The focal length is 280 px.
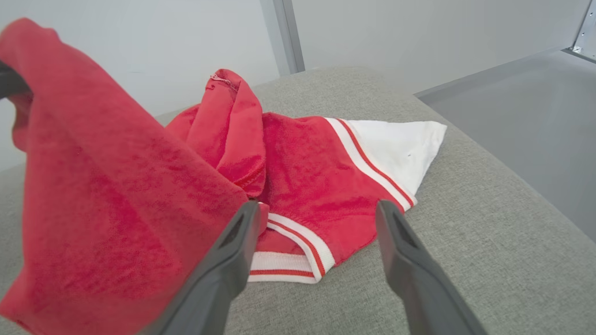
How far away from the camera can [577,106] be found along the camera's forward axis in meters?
0.776

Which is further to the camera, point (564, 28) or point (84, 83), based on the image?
point (564, 28)

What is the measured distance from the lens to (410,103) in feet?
1.158

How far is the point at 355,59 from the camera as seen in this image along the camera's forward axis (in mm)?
745

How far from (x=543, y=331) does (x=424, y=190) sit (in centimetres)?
12.1

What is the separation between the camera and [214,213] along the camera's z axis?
0.149 meters

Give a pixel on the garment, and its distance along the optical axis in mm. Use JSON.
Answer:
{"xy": [317, 184], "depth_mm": 233}

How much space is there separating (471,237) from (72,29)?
62.0 centimetres

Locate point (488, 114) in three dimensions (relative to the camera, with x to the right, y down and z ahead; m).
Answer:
(0.581, -0.161, 0.834)

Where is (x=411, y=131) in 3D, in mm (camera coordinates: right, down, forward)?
(107, -33, 265)

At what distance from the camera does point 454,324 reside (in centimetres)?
6.1

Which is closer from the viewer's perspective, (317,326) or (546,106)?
(317,326)

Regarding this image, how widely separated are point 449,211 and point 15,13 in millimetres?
643

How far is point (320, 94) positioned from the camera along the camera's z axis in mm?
387

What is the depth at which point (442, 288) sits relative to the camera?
7.0cm

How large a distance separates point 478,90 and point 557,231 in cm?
87.0

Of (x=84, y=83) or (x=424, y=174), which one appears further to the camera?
(x=424, y=174)

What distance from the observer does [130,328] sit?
0.501 feet
